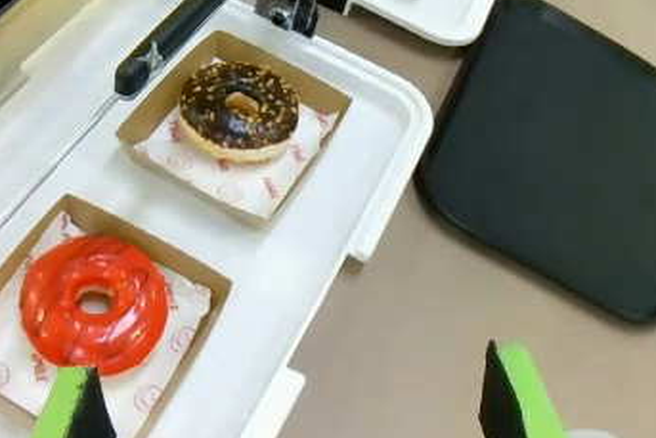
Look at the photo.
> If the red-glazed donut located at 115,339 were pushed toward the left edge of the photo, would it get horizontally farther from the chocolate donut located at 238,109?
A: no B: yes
B: yes
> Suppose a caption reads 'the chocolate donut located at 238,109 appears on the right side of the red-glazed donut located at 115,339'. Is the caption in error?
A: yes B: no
B: no
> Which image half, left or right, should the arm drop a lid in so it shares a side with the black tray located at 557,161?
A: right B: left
A: right
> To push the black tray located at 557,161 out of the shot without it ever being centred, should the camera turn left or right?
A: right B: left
B: left
